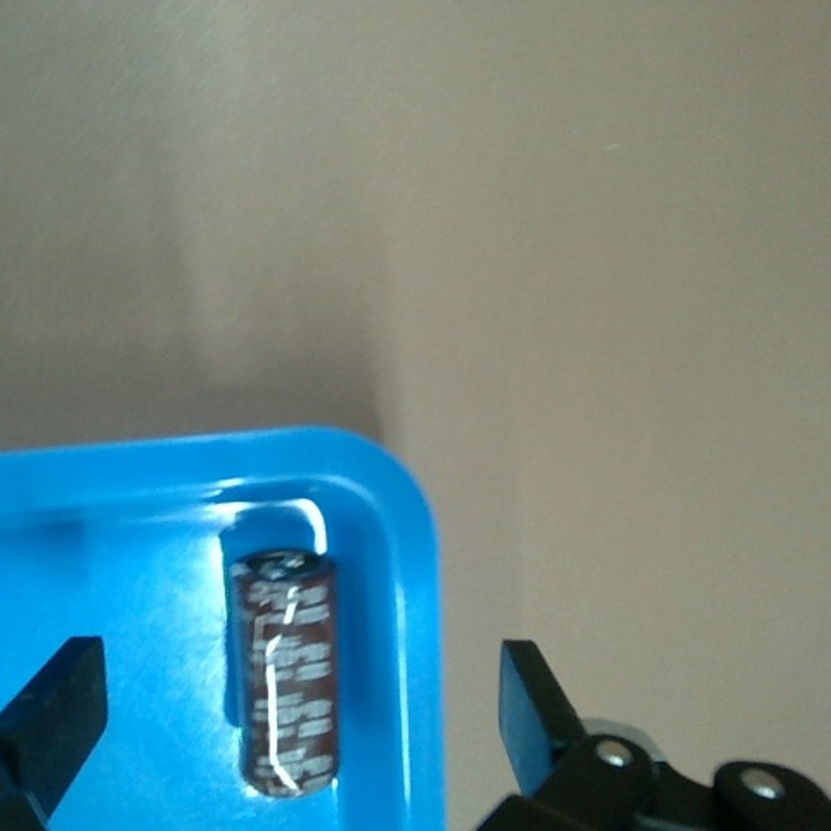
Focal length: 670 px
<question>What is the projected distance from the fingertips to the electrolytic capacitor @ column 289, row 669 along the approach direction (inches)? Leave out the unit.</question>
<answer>0.4</answer>
